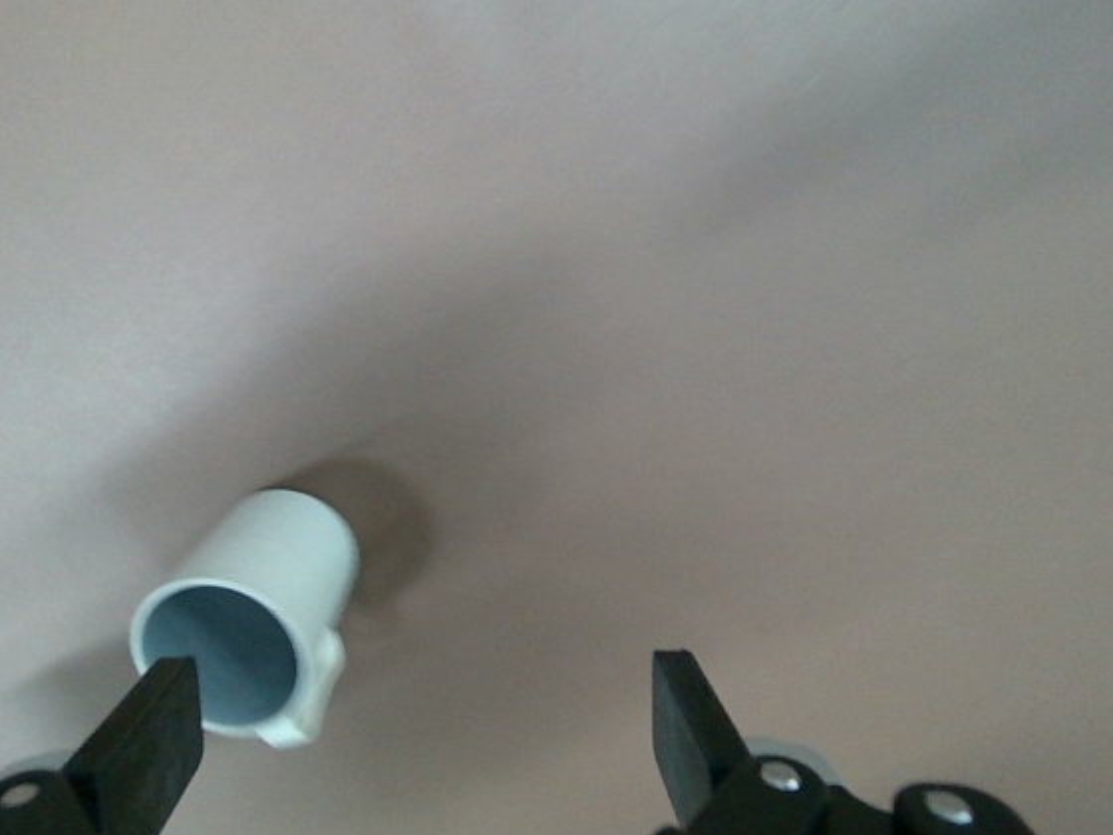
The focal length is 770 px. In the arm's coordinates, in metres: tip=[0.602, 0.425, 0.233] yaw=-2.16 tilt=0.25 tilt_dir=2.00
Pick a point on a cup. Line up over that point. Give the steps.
Cup: at (245, 625)
Going straight down, the gripper lands at: (514, 361)
Gap right in the image: about -0.108 m
Gap up in the image: about -0.092 m
Image right, in the arm's axes = (cos(yaw), sin(yaw)) = (cos(-2.16), sin(-2.16)) = (-0.556, -0.831)
Image up, in the arm's axes = (-sin(yaw), cos(yaw)) = (0.831, -0.556)
Move = gap right * image right + gap up * image up = -0.108 * (-0.556, -0.831) + (-0.092) * (0.831, -0.556) = (-0.016, 0.141) m
Goal = tip + move = (0.602, 0.425) + (-0.016, 0.141) = (0.586, 0.566) m
Length of the move = sqrt((-0.016)^2 + 0.141^2) = 0.142 m
Lined up before moving (within 0.02 m)? 0.142 >= 0.02, so no
